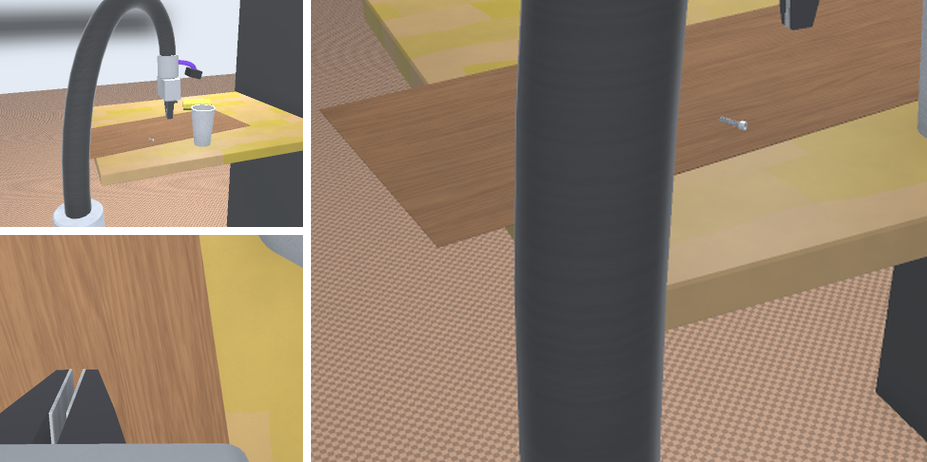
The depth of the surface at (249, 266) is 17.7 centimetres.
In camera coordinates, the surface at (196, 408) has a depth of 20.3 centimetres.
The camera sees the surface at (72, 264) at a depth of 17.4 centimetres.
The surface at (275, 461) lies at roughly 21.6 centimetres from the camera.
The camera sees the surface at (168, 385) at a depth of 19.7 centimetres.
